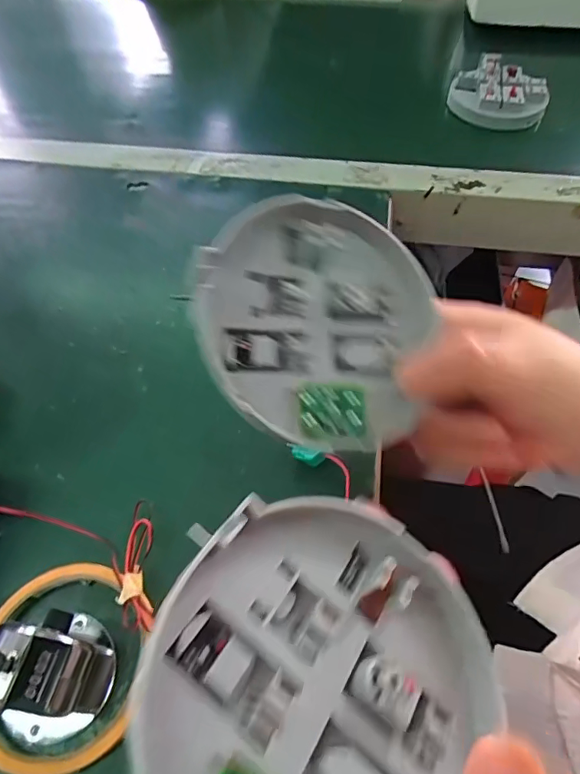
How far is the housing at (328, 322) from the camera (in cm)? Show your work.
Edge pixels: (320, 199), (320, 451)
Actual size ≈ 10.3 cm
Size in pixels = 451 − 199 = 252 px
Focal length ≈ 480 px
Distance from the camera = focal length × actual size / size in pixels = 480 × 10.3 / 252 = 19.6 cm
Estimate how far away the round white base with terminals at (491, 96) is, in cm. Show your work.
Edge pixels: (447, 92), (549, 92)
Actual size ≈ 11.1 cm
Size in pixels = 549 − 447 = 102 px
Distance from the camera = focal length × actual size / size in pixels = 480 × 11.1 / 102 = 52.2 cm
